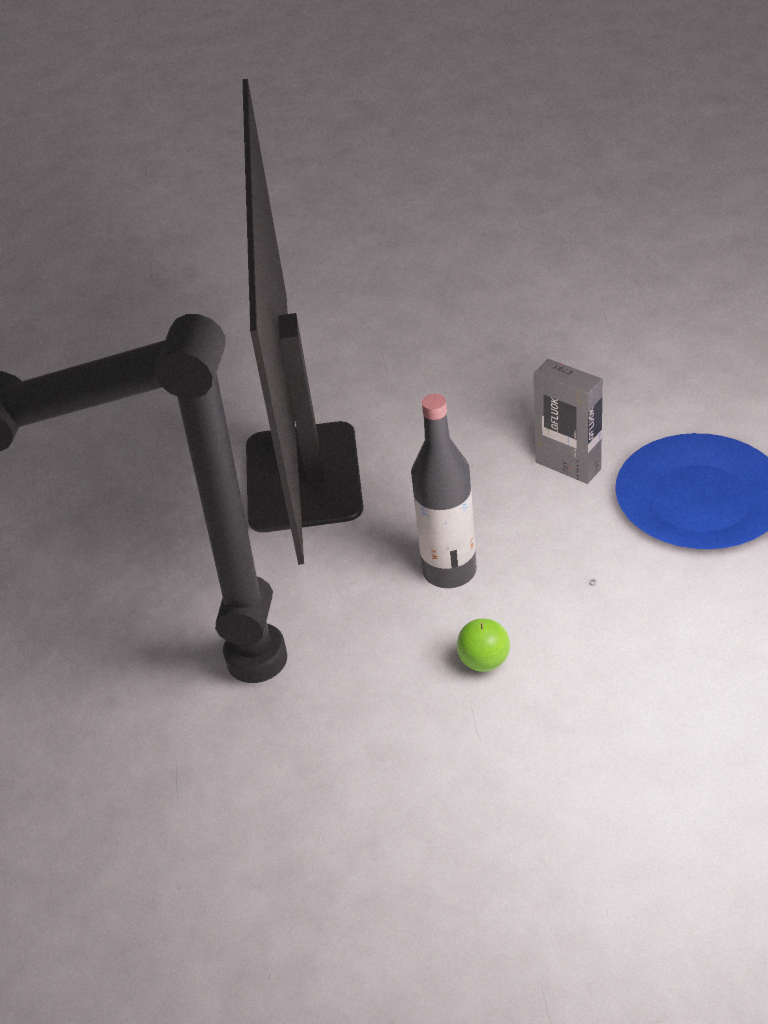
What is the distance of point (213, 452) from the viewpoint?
1.512 meters

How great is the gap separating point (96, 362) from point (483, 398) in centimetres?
82.6

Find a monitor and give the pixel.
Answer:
(287,391)

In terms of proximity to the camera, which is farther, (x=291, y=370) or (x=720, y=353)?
(x=720, y=353)

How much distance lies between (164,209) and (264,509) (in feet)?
2.997

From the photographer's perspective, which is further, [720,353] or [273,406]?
[720,353]

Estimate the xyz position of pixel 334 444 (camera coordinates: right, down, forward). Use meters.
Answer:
(-0.076, -0.104, 2.083)

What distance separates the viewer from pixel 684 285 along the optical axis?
2304 millimetres

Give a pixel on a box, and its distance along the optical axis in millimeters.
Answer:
(568, 420), 1920 millimeters

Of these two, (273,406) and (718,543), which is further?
(718,543)

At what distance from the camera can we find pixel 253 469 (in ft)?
6.759

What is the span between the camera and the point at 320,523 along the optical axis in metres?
1.968

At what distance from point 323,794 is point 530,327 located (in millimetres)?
953

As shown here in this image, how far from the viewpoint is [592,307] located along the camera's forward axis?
228.5 cm

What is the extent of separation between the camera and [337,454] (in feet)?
6.778

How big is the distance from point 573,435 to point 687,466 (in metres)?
0.184

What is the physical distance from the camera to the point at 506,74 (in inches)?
114.48

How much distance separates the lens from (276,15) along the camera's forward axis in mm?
3234

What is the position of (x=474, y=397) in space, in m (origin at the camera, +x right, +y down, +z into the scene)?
(0.143, -0.181, 2.147)
